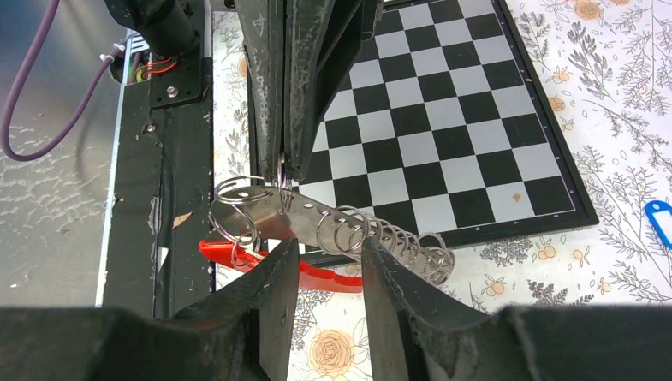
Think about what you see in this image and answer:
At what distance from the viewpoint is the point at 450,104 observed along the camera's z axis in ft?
1.29

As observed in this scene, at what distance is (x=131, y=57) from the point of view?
51.8cm

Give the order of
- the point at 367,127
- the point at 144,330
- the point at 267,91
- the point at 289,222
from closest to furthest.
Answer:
the point at 144,330, the point at 267,91, the point at 289,222, the point at 367,127

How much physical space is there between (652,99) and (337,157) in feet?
1.10

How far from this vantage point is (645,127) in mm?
378

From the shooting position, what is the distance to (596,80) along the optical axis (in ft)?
1.33

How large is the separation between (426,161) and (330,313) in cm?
17.6

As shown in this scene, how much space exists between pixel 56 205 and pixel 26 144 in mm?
118

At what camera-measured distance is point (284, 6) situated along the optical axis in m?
0.12

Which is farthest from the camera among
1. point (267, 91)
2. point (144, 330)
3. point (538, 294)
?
point (538, 294)

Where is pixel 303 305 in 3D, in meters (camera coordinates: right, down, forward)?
(-0.031, 0.111, 0.353)

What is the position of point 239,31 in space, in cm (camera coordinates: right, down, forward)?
(-13.3, -21.8, 50.9)

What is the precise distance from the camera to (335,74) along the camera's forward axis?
161 millimetres

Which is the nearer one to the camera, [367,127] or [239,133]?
[367,127]

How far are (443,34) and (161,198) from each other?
37.5 cm

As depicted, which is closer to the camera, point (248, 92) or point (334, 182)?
point (334, 182)

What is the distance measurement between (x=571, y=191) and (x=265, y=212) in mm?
315

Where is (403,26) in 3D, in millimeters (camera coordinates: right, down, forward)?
(80, -195, 446)

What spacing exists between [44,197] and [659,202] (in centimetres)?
66.5

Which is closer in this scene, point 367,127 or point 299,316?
point 299,316

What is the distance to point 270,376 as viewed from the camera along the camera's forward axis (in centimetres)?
8.1

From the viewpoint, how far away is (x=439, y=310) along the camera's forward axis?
75 mm

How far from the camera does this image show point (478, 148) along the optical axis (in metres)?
0.37
